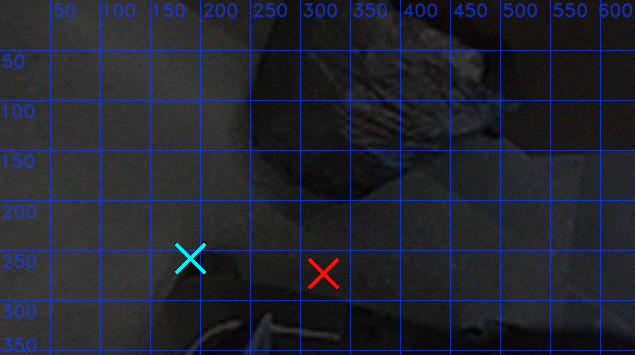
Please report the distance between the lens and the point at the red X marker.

roughly 643 millimetres

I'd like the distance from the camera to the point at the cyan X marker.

roughly 511 millimetres

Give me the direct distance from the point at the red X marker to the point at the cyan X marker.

roughly 246 millimetres

